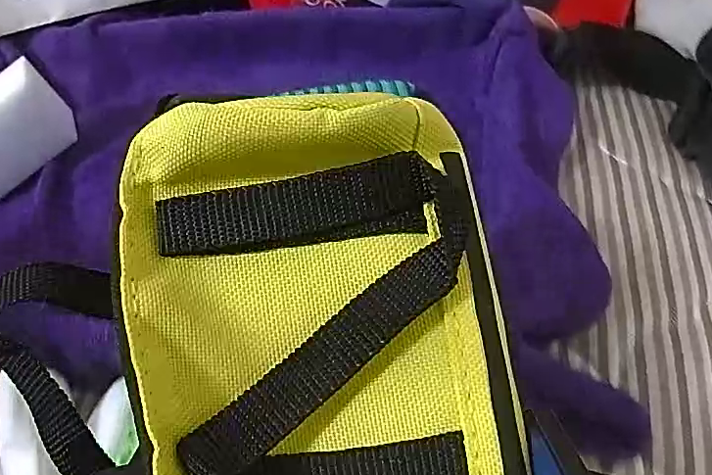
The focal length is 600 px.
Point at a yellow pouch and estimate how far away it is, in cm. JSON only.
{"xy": [309, 321], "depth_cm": 10.6}
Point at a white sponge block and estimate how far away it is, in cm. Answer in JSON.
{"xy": [11, 126], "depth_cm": 27.1}
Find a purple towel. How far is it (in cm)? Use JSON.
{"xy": [468, 52], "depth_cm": 29.7}
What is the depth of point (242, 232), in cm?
10.8
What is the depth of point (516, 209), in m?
0.216
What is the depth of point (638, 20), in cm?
29.2
